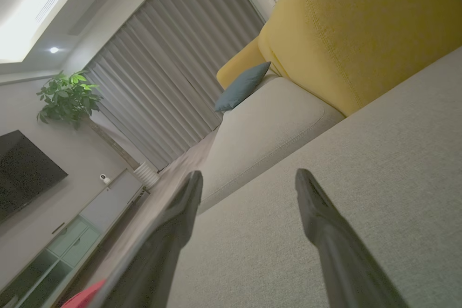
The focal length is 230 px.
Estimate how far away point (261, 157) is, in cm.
67.7
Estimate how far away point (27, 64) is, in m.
3.013
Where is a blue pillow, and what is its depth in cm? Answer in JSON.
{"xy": [248, 80], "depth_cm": 173.9}
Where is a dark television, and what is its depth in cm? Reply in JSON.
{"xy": [1, 172], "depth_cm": 212.0}
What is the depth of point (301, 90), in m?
0.963
